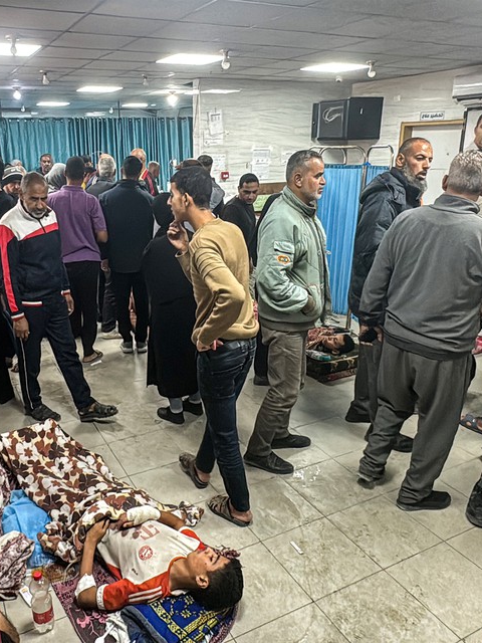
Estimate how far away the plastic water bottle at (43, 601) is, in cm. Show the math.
Edges: (37, 568), (45, 633)
Physical size ≈ 23.6 cm
Size in pixels = √((45 - 37)² + (633 - 568)²) = 65 px
Focal length ≈ 520 px
Distance = focal length × physical size / size in pixels = 520 × 23.6 / 65 = 188.8 cm
